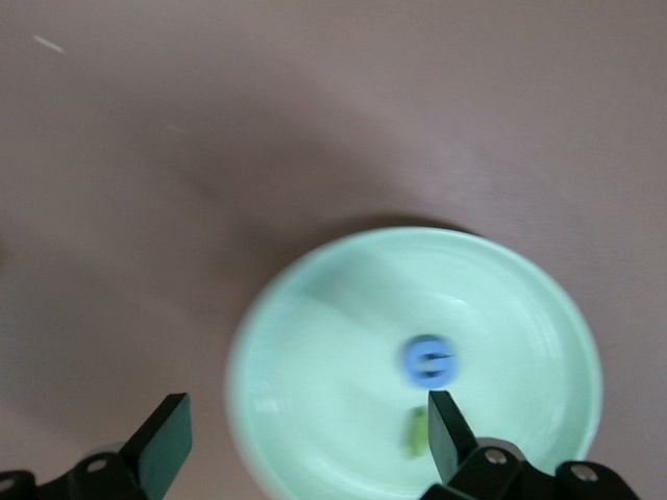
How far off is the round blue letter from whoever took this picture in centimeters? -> 23.0 cm.
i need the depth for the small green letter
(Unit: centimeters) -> 23.8 cm.
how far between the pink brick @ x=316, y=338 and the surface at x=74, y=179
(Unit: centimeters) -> I'd need a view that shows the pink brick, and this one doesn't.
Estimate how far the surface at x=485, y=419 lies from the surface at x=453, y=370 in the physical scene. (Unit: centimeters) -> 4.0 cm.
